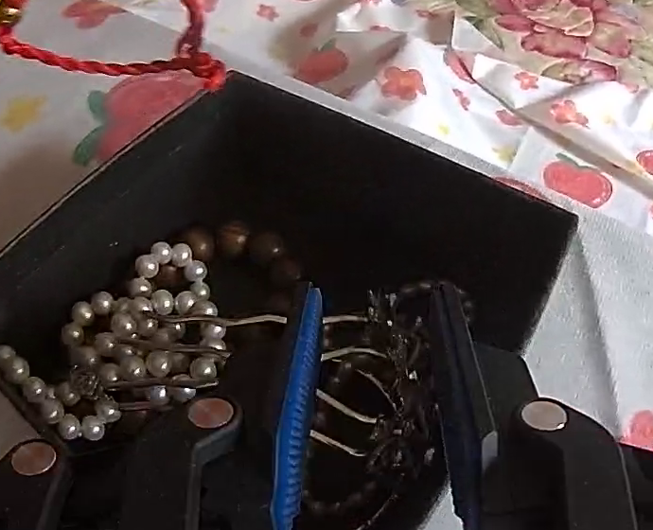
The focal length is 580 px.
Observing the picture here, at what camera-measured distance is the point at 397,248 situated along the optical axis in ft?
0.627

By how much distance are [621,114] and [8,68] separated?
2.288 ft

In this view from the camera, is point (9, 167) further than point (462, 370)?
Yes

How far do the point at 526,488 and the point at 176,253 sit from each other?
0.483 ft

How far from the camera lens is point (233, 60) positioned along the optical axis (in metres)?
0.300

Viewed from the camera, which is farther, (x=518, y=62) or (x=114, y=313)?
(x=518, y=62)

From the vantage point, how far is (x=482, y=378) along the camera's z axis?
91 mm

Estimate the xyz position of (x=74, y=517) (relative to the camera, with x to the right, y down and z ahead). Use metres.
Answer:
(-0.035, 0.037, 0.071)

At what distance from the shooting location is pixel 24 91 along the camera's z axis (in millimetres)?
285

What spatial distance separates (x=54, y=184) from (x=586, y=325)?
227mm

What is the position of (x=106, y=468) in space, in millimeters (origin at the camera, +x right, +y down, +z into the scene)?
(-33, 31, 80)

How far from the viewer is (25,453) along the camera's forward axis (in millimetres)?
74

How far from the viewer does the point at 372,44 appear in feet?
2.172

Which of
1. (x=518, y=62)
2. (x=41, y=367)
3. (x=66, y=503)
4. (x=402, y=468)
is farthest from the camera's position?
(x=518, y=62)

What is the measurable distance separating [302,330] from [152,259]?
9.8 centimetres

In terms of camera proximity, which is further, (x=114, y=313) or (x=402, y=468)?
(x=114, y=313)

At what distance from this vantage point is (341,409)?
0.557ft

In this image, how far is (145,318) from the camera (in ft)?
0.570

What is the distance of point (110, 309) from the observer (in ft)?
0.579

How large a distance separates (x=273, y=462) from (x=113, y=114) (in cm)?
23.8

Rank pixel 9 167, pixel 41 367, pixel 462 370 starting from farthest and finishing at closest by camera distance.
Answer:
pixel 9 167 > pixel 41 367 > pixel 462 370

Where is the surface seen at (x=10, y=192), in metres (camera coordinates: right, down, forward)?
(-0.145, -0.027, 0.239)

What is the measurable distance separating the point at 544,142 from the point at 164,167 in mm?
557
